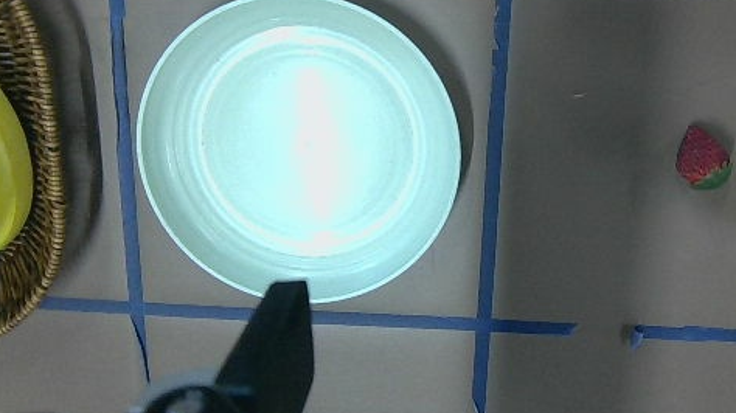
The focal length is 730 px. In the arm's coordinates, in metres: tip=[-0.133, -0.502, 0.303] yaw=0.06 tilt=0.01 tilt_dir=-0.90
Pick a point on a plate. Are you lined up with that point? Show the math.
Plate: at (298, 129)
Going straight down, the gripper lands at: (500, 80)
Gap right in the image ≈ -0.127 m
Gap up in the image ≈ -0.029 m
Image right, in the arm's axes = (cos(yaw), sin(yaw)) = (cos(0.06), sin(0.06)) = (0.998, 0.060)
Image up, in the arm's axes = (-sin(yaw), cos(yaw)) = (-0.060, 0.998)
Move = gap right · image right + gap up · image up = -0.127 · (0.998, 0.060) + (-0.029) · (-0.060, 0.998) = (-0.125, -0.037) m
New position = tip + move = (-0.133, -0.502) + (-0.125, -0.037) = (-0.258, -0.539) m
Distance to move = √((-0.125)² + (-0.037)²) = 0.130 m
Lined up (within 0.02 m)? 0.130 ≥ 0.02, so no
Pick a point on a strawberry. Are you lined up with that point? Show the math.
Strawberry: at (702, 157)
Going straight down, the gripper lands at: (500, 80)
Gap right in the image ≈ 0.122 m
Gap up in the image ≈ -0.046 m
Image right, in the arm's axes = (cos(yaw), sin(yaw)) = (cos(0.06), sin(0.06)) = (0.998, 0.060)
Image up, in the arm's axes = (-sin(yaw), cos(yaw)) = (-0.060, 0.998)
Move = gap right · image right + gap up · image up = 0.122 · (0.998, 0.060) + (-0.046) · (-0.060, 0.998) = (0.125, -0.039) m
New position = tip + move = (-0.133, -0.502) + (0.125, -0.039) = (-0.008, -0.541) m
Distance to move = √(0.125² + (-0.039)²) = 0.131 m
Lined up (within 0.02 m)? 0.131 ≥ 0.02, so no
